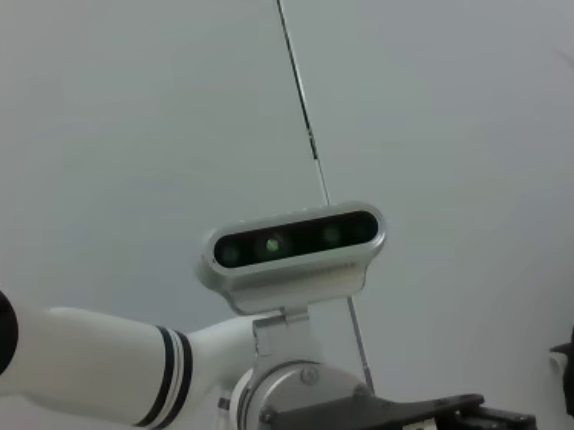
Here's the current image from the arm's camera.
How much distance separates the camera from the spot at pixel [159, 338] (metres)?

~0.500 m

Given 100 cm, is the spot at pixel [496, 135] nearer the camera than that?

yes

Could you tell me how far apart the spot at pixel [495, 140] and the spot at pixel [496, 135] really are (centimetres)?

~0.4 cm

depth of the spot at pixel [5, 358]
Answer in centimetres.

~43.5 cm

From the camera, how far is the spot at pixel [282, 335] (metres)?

~0.496 m

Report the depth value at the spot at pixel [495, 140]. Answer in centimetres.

~78.1 cm

